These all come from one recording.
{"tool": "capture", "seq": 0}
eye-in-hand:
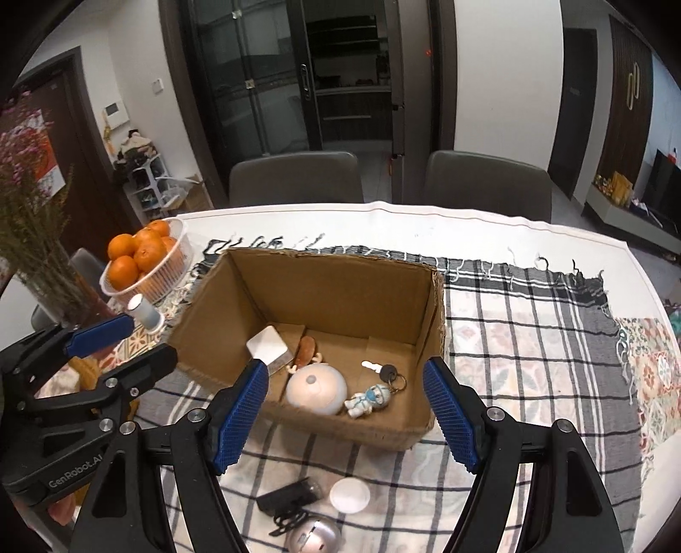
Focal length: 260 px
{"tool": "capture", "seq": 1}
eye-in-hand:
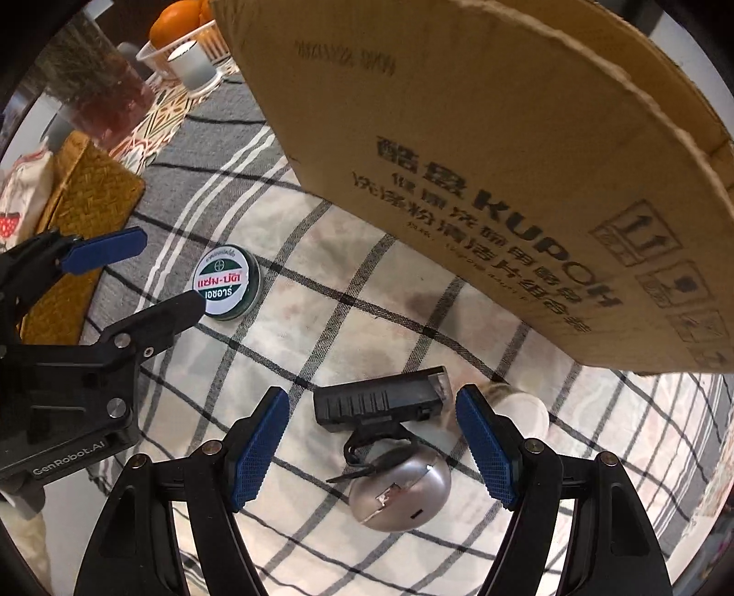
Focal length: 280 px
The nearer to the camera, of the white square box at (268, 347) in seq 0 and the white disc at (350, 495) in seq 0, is the white disc.
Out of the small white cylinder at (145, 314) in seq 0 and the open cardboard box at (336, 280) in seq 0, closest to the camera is the open cardboard box.
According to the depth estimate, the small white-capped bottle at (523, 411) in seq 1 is 5 in from the camera.
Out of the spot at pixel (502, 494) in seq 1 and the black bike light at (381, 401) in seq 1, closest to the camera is the spot at pixel (502, 494) in seq 1.
